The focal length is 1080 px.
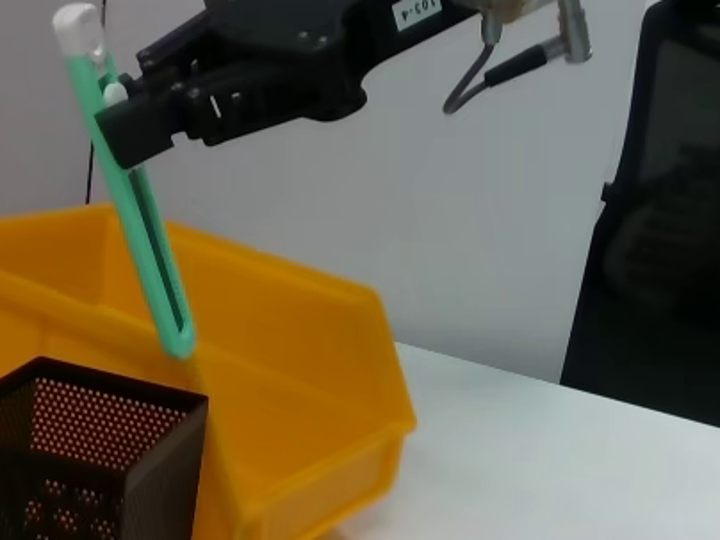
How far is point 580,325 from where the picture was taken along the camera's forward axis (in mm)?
1940

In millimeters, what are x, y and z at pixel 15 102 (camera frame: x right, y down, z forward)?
(-224, -109, 717)

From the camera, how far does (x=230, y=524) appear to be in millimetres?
427

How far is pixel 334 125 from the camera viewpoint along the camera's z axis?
0.82m

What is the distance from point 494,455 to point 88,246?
0.27 m

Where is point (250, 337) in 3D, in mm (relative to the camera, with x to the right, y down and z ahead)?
(-57, 36, 569)

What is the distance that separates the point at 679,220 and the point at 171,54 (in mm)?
1787

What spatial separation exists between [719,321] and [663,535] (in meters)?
1.57

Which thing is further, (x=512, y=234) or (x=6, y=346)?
(x=512, y=234)

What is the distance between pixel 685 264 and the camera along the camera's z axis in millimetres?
2055

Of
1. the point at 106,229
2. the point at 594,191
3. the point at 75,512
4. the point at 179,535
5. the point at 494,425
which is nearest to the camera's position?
the point at 75,512

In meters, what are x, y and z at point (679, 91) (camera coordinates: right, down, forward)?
(0.598, -0.334, 2.028)

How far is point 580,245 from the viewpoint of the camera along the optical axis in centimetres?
80.3

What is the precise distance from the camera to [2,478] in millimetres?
354

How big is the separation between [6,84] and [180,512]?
399 mm

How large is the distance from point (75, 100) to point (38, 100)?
2.33 inches

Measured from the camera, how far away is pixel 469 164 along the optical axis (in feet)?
2.63

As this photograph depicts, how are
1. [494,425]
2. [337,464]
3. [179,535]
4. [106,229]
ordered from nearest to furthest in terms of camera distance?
[179,535] → [337,464] → [106,229] → [494,425]

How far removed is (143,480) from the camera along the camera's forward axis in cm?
35.8

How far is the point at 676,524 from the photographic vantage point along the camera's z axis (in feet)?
1.99

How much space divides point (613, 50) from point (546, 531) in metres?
0.35

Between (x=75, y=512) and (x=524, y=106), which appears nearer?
(x=75, y=512)

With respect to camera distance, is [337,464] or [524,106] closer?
[337,464]
